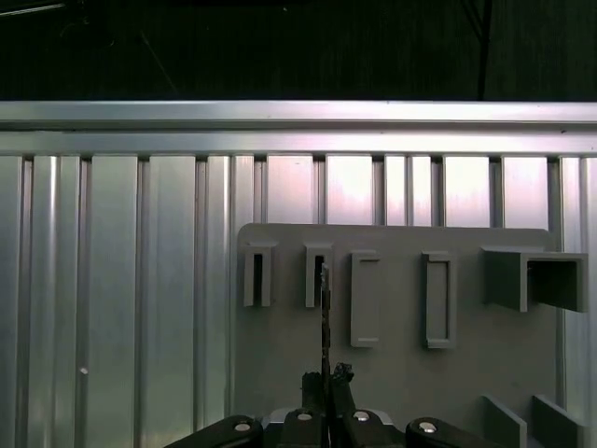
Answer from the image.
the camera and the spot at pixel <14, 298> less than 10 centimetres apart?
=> no
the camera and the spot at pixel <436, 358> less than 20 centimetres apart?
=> no
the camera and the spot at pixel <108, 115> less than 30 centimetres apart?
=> yes
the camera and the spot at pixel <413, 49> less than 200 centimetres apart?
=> yes
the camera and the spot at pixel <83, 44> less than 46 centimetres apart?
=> no
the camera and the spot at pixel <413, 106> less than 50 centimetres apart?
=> yes
